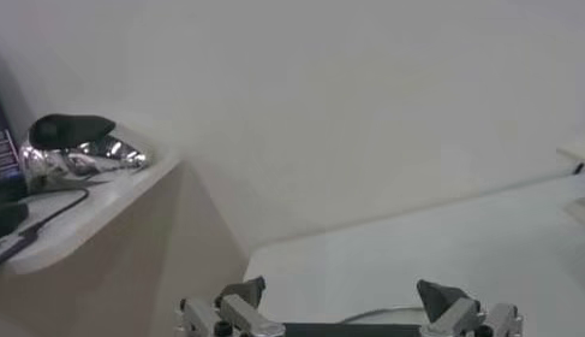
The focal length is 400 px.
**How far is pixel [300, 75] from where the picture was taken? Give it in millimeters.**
About 641 mm from the camera.

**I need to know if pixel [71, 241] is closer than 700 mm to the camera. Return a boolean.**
True

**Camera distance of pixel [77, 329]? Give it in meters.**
About 0.830 m.

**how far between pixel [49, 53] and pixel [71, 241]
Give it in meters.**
The distance is about 0.400 m.

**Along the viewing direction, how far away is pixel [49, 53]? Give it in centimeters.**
Roughly 67.3 cm from the viewpoint.

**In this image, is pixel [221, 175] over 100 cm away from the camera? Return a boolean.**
False

